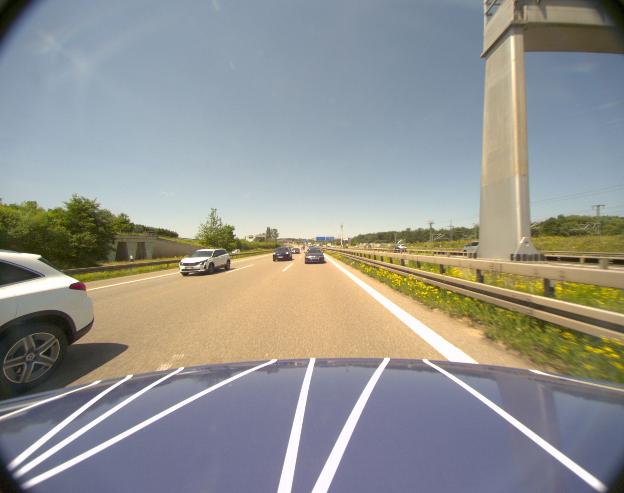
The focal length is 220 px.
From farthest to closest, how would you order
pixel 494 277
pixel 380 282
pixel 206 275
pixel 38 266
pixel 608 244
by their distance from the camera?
pixel 608 244 → pixel 206 275 → pixel 380 282 → pixel 494 277 → pixel 38 266

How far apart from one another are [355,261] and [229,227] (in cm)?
4507

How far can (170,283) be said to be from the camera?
36.9 feet

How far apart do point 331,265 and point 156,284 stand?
1243 centimetres

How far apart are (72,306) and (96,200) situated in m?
28.7

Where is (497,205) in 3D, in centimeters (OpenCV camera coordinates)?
(466, -109, 553)

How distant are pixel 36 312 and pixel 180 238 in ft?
259

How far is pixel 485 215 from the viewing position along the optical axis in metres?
5.95

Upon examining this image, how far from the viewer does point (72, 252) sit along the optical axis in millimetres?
19793

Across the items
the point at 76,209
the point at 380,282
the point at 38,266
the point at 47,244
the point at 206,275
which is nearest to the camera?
the point at 38,266

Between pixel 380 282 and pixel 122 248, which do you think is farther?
pixel 122 248

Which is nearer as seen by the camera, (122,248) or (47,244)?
(47,244)

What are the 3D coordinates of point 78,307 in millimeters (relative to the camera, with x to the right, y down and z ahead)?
(-3261, 813, 3050)

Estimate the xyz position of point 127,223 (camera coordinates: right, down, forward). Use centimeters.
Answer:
(-3618, -503, 4271)

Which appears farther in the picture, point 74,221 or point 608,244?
point 608,244

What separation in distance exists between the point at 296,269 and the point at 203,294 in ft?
28.7

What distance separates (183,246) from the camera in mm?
67215

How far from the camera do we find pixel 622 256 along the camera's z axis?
742 inches

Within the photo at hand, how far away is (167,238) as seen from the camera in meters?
62.5

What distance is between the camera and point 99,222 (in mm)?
22289

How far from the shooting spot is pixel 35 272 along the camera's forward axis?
2814 mm

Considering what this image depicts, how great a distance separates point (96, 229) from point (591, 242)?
180 ft

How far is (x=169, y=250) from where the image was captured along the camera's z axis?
61895 mm
